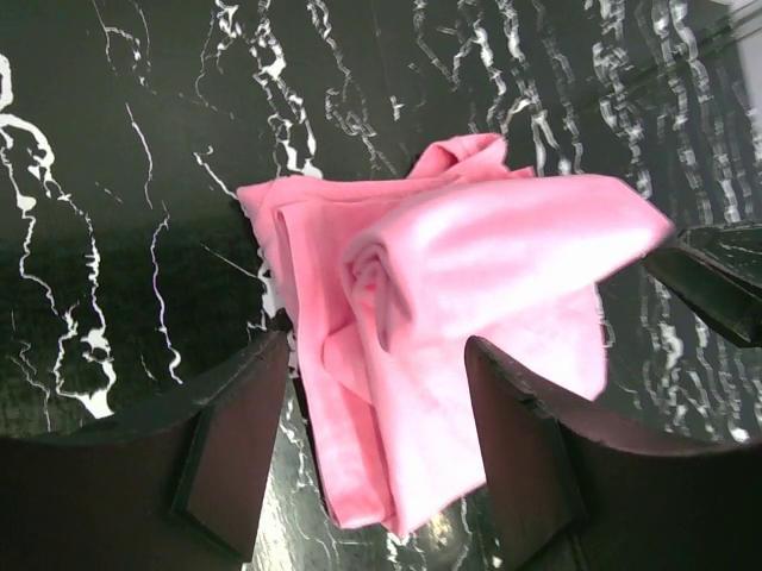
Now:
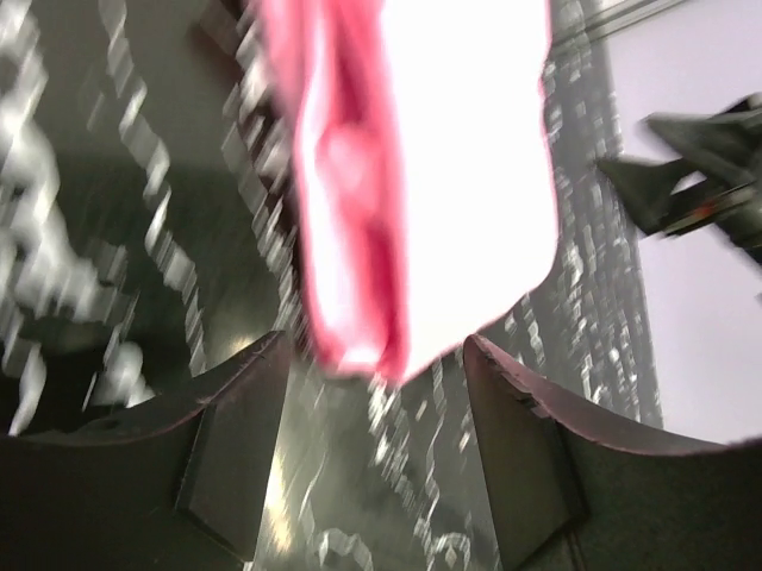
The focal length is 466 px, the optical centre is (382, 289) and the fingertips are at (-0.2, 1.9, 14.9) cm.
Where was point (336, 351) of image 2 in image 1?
[343, 515]
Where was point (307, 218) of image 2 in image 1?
[314, 412]
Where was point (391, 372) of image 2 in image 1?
[395, 528]
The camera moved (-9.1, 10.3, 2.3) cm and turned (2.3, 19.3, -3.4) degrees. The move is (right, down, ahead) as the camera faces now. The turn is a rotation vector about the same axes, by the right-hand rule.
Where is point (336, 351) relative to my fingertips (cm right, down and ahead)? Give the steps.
Same point in image 1: (343, 515)
Lens distortion: small
Without the rotation = (343, 515) rotated by (-2.3, -19.3, 3.4) degrees = (155, 554)
Parallax in y = 554 - 351 = 203 px
Pixels from centre = 554 - 289 = 265 px
Depth = (focal length · move down - pixels from centre · move ahead) / parallax = (466 · 10.3 - 265 · 2.3) / 203 = (4799.8 - 609.5) / 203 = 4190.3 / 203 = 20.6 cm
Right of the camera = (x - centre x) · depth / focal length = (336 - 382) · 20.6 / 466 = -2.0 cm
Down from the camera = (y - centre y) · depth / focal length = (351 - 289) · 20.6 / 466 = 2.7 cm
From the fingertips = (right, down, depth) - fingertips = (-2.0, 2.7, 20.6) - (-0.2, 1.9, 14.9) = (-1.8, 0.8, 5.7) cm
Would the fingertips close on that exact spot? no
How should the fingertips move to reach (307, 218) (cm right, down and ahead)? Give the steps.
Same point in image 1: (314, 412)
Lens distortion: small
Without the rotation = (314, 412) rotated by (-2.3, -19.3, 3.4) degrees = (127, 439)
Parallax in y = 439 - 218 = 221 px
Pixels from centre = 439 - 289 = 150 px
Depth = (focal length · move down - pixels from centre · move ahead) / parallax = (466 · 10.3 - 150 · 2.3) / 221 = (4799.8 - 345) / 221 = 4454.8 / 221 = 20.2 cm
Right of the camera = (x - centre x) · depth / focal length = (307 - 382) · 20.2 / 466 = -3.3 cm
Down from the camera = (y - centre y) · depth / focal length = (218 - 289) · 20.2 / 466 = -3.1 cm
From the fingertips = (right, down, depth) - fingertips = (-3.3, -3.1, 20.2) - (-0.2, 1.9, 14.9) = (-3.1, -5.0, 5.3) cm
Would the fingertips close on that exact spot? no
